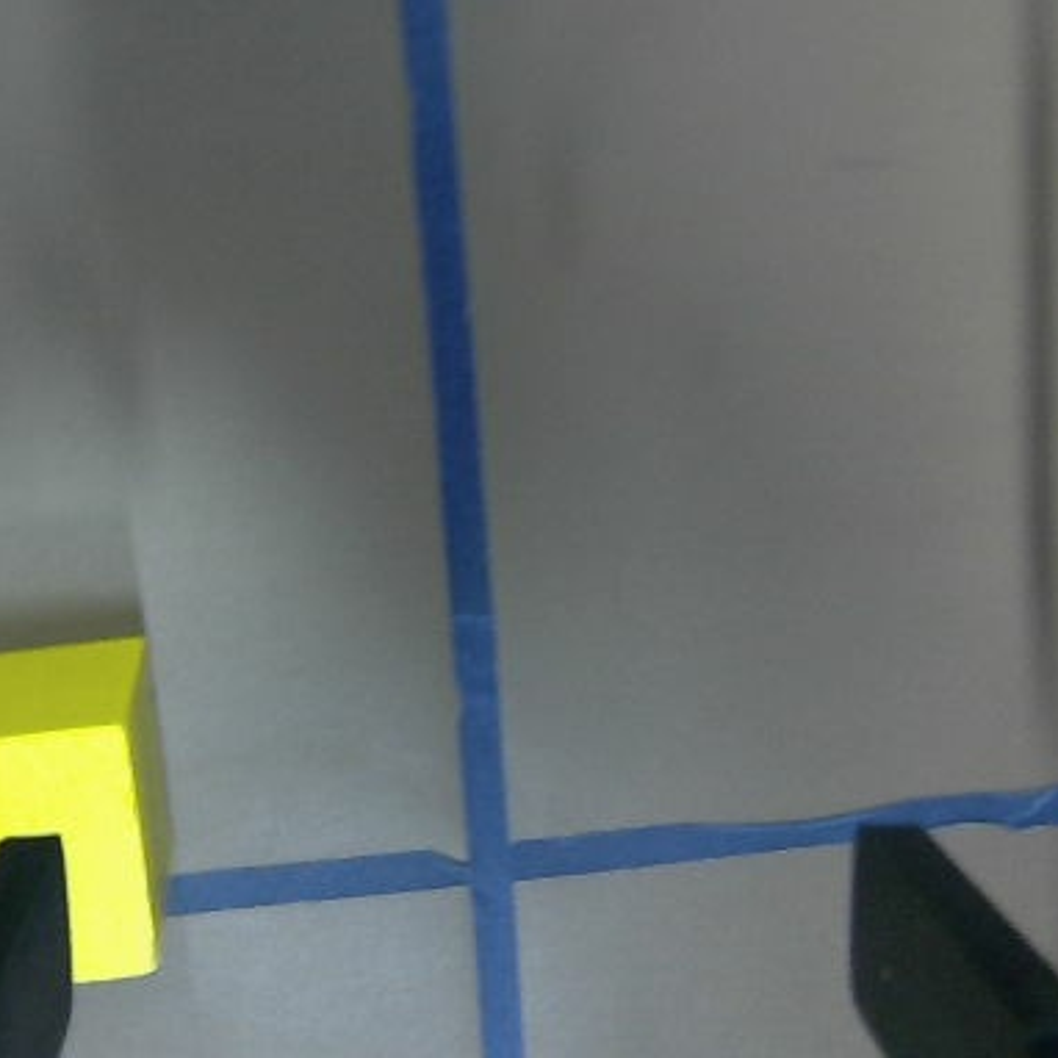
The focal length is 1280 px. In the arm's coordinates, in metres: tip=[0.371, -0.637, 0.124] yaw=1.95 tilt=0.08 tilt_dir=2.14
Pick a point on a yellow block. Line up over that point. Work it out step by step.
Yellow block: pixel (15, 740)
Where the gripper would land: (364, 599)
Error right in the image ≈ -0.069 m
Error up in the image ≈ -0.012 m
Image right, in the arm's axes = (cos(yaw), sin(yaw)) = (cos(1.95), sin(1.95)) = (-0.370, 0.929)
Image up, in the arm's axes = (-sin(yaw), cos(yaw)) = (-0.929, -0.370)
Move = error right · image right + error up · image up = -0.069 · (-0.370, 0.929) + (-0.012) · (-0.929, -0.370) = (0.037, -0.060) m
Target = tip + move = (0.371, -0.637) + (0.037, -0.060) = (0.408, -0.697) m
Length of the move = √(0.037² + (-0.060)²) = 0.070 m
Lined up before moving (within 0.02 m)? 0.070 ≥ 0.02, so no
